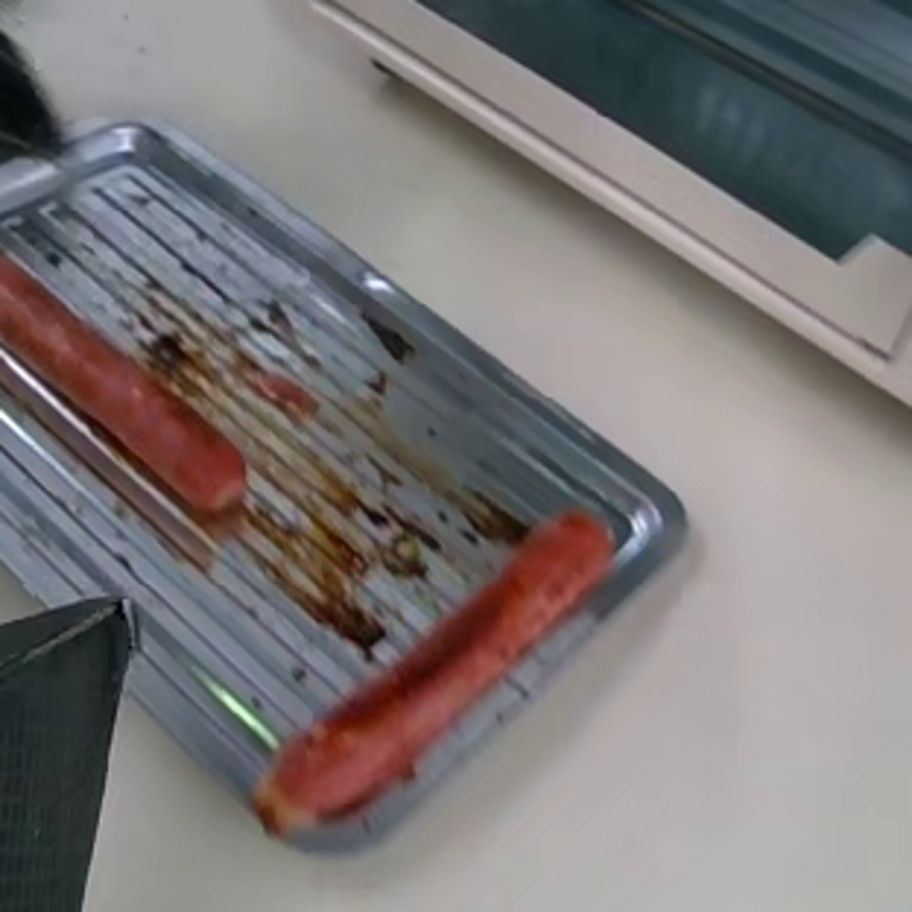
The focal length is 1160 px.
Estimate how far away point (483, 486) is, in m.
0.319
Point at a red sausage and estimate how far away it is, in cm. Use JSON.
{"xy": [45, 334], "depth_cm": 32.6}
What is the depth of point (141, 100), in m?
0.434
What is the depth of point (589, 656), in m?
0.298
